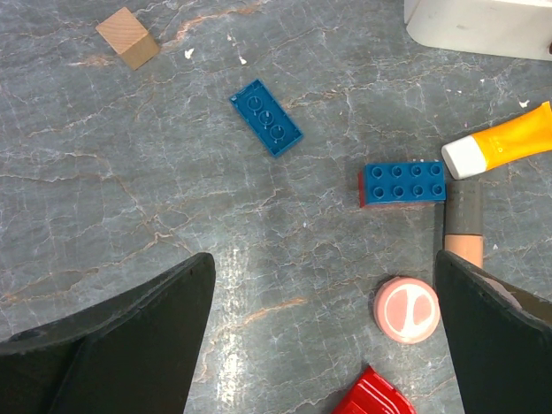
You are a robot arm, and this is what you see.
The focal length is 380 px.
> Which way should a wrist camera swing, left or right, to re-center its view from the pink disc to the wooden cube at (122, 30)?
Left.
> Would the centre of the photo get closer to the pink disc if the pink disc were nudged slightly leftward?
Yes.
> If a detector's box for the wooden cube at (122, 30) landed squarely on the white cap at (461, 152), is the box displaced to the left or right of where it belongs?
Right.
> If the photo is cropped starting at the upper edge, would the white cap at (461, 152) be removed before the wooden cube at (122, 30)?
No.
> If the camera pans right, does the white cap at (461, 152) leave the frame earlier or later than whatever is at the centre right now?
Later.
